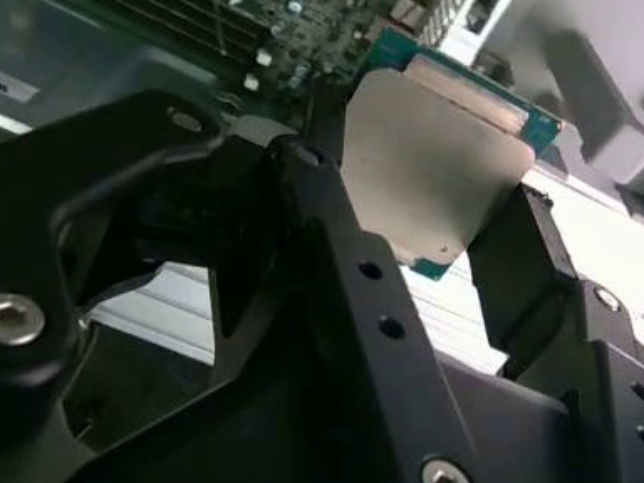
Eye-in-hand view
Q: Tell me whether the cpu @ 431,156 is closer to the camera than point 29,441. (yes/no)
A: no
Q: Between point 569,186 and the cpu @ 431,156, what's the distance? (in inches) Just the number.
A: 15.8
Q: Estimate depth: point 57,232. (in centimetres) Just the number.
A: 7.8
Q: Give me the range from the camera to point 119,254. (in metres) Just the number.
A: 0.105
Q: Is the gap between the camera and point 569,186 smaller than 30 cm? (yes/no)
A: no
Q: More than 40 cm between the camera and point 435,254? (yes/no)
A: no
